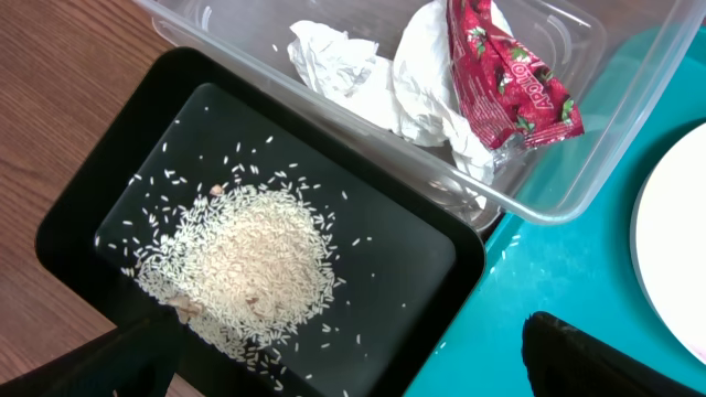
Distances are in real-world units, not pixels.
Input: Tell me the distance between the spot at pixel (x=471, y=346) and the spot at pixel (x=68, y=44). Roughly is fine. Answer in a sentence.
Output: The Euclidean distance from the spot at pixel (x=471, y=346) to the spot at pixel (x=68, y=44) measures 417 mm.
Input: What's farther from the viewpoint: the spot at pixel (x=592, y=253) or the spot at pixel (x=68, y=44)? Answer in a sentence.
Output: As for the spot at pixel (x=592, y=253) and the spot at pixel (x=68, y=44), the farther away is the spot at pixel (x=68, y=44).
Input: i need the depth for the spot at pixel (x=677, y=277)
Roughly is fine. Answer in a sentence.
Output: From where the picture was taken, the spot at pixel (x=677, y=277) is about 246 mm away.
